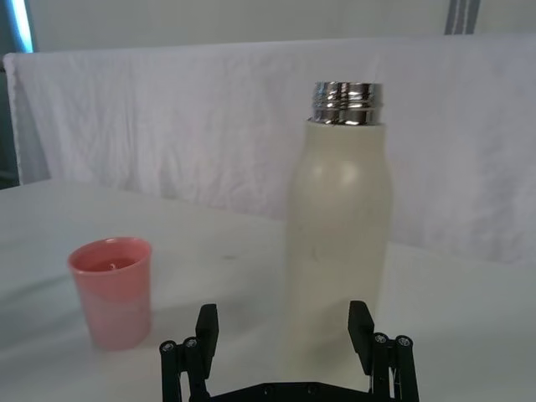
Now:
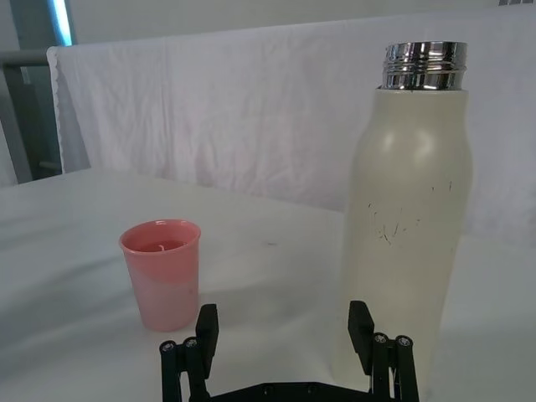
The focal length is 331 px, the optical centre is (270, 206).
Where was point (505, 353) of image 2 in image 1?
[439, 360]
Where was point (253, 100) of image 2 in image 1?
[216, 115]
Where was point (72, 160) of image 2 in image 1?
[30, 170]
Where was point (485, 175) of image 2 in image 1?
[433, 190]
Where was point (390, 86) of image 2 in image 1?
[318, 120]
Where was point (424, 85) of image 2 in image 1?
[346, 121]
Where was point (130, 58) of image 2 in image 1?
[92, 68]
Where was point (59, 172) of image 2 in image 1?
[17, 184]
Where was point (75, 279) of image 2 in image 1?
[25, 298]
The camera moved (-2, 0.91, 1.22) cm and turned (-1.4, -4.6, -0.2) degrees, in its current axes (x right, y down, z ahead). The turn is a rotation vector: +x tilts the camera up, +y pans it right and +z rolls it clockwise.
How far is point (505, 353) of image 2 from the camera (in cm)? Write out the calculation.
In image 1: (439, 360)
Lens distortion: small
Without the rotation = (439, 360) rotated by (1.4, 4.6, 0.2) degrees = (471, 358)
Parallax in x = 471 - 505 = -34 px
Pixels from centre = 471 - 270 = 201 px
Depth = (focal length · move right - pixels from centre · move ahead) / parallax = (331 · (-2) - 201 · 1.22) / (-34) = (-662 - 245.22) / (-34) = -907.22 / (-34) = 26.7 cm
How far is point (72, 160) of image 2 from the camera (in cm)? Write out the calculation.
In image 1: (30, 170)
Lens distortion: small
Without the rotation = (30, 170) rotated by (1.4, 4.6, 0.2) degrees = (68, 163)
Parallax in x = 68 - 72 = -4 px, too small to triangulate
Depth ≈ 100.4 cm
